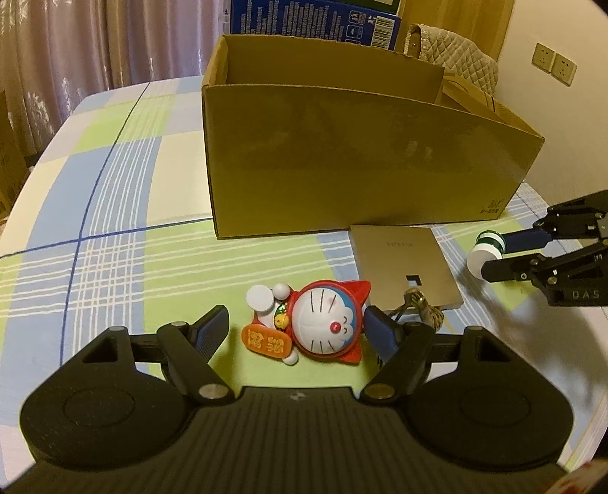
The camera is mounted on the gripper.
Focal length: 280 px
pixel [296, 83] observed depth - 334 millimetres.
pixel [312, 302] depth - 153 millimetres.
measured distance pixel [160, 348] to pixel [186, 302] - 109 millimetres.
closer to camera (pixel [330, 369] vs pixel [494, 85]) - Pixel [330, 369].
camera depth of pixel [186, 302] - 189 millimetres.
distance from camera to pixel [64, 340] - 147 millimetres.
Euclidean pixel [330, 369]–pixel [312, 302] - 53 millimetres.
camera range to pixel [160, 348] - 85 millimetres.
